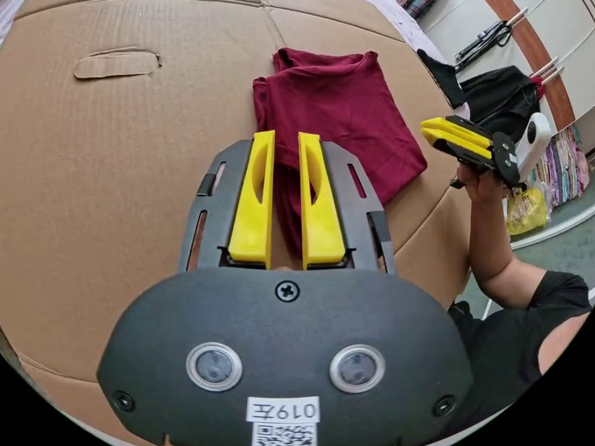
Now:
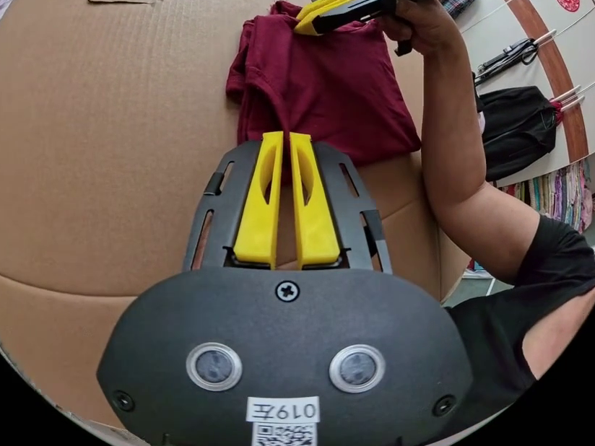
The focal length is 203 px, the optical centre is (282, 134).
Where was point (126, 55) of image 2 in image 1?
[139, 145]
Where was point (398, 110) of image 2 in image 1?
[403, 137]
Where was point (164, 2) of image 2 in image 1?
[163, 70]
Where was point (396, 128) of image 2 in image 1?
[405, 156]
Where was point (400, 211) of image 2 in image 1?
[416, 233]
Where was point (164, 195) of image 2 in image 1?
hidden
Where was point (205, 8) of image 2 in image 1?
[208, 70]
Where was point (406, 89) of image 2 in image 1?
[404, 109]
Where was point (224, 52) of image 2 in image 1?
[242, 122]
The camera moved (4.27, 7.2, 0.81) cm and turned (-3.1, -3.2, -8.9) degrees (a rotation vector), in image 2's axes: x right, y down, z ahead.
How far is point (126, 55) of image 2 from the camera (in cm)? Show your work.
In image 1: (139, 145)
Lens distortion: too large to triangulate
Depth ≈ 18.7 cm
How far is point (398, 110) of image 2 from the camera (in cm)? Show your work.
In image 1: (403, 137)
Lens distortion: too large to triangulate
Depth ≈ 34.8 cm
